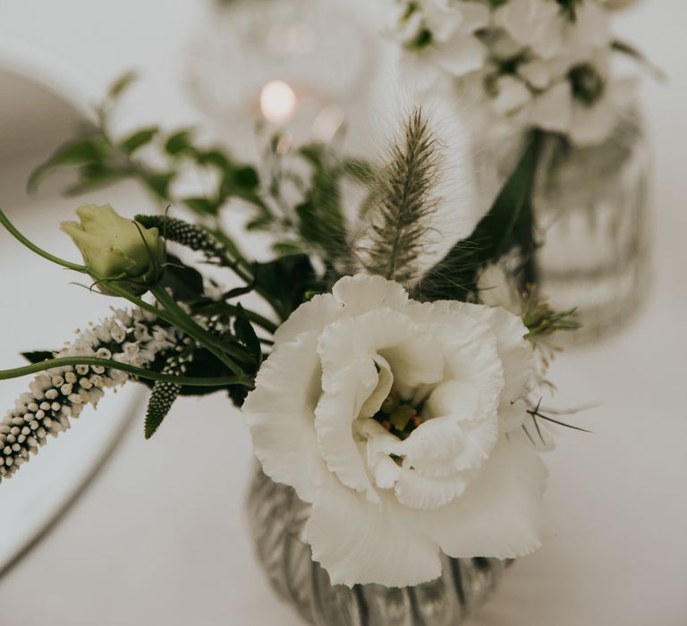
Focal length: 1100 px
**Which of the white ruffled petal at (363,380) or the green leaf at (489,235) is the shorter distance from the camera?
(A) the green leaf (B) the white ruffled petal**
(B) the white ruffled petal

